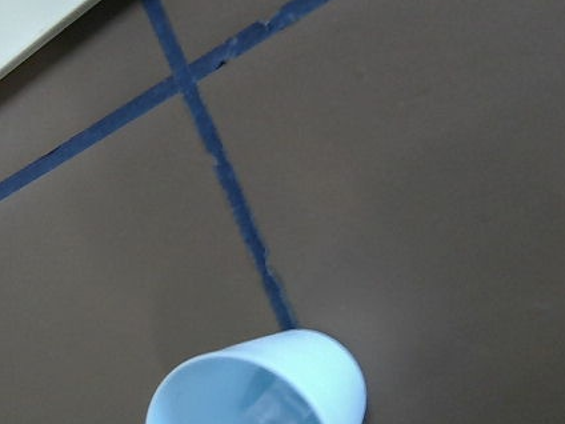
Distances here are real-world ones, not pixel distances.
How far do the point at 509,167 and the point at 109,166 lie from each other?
0.650 ft

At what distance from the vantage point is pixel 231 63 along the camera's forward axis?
0.988 ft

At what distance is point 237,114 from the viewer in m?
0.301

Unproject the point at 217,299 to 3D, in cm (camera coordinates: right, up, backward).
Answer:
(-3.3, -4.4, -31.0)

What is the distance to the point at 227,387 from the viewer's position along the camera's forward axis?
0.270 m

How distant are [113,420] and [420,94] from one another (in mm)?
237

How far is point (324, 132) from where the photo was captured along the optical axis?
287mm

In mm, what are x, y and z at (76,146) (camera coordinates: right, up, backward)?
(-114, 37, -336)

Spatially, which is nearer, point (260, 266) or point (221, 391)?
point (221, 391)

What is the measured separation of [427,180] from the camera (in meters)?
0.272

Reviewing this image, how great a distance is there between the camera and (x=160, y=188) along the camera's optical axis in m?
0.319

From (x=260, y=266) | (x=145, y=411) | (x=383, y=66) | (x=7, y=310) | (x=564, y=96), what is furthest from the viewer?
(x=7, y=310)

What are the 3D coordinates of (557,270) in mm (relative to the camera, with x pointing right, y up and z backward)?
(110, -24, -257)

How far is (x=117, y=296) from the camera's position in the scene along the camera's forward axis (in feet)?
1.089

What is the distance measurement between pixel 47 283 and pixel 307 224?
16.3 centimetres

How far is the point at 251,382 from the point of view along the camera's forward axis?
0.935 feet

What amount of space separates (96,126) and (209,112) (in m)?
0.069

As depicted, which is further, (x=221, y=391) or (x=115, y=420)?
(x=115, y=420)

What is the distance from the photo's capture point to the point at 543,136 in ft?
0.840

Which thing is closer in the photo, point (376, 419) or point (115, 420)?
point (376, 419)

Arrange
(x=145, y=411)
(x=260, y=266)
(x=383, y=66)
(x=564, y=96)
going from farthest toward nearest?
(x=145, y=411) > (x=260, y=266) > (x=383, y=66) > (x=564, y=96)

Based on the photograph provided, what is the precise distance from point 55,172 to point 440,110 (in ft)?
0.688
